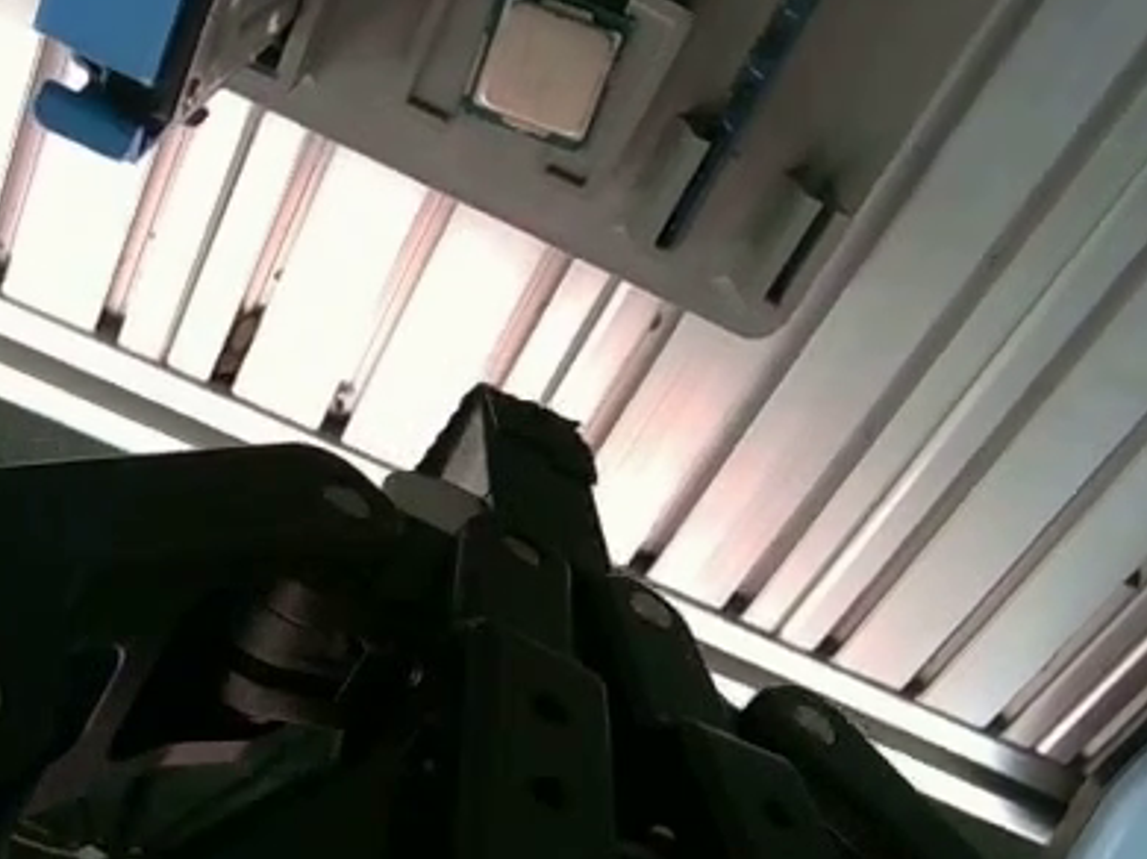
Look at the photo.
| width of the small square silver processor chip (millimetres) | 33 |
